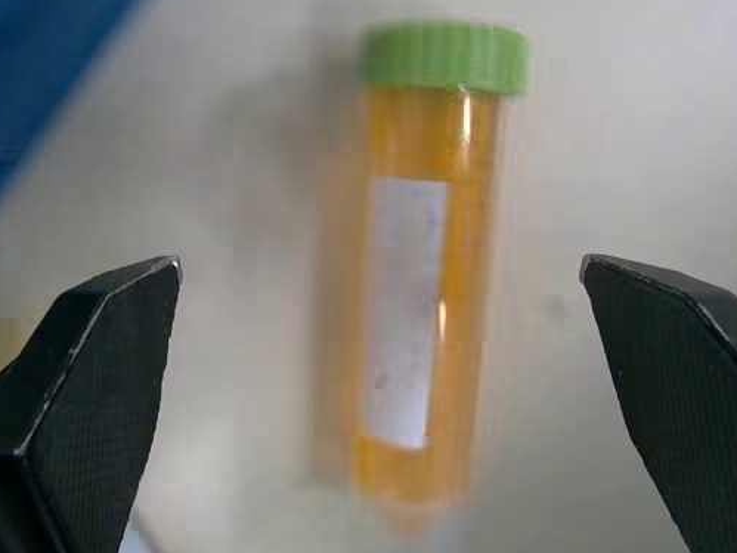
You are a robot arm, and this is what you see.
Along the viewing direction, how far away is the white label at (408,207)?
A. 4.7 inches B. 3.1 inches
A
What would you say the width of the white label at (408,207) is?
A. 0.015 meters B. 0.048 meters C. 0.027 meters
A
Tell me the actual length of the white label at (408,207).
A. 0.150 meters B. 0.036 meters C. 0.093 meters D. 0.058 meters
D
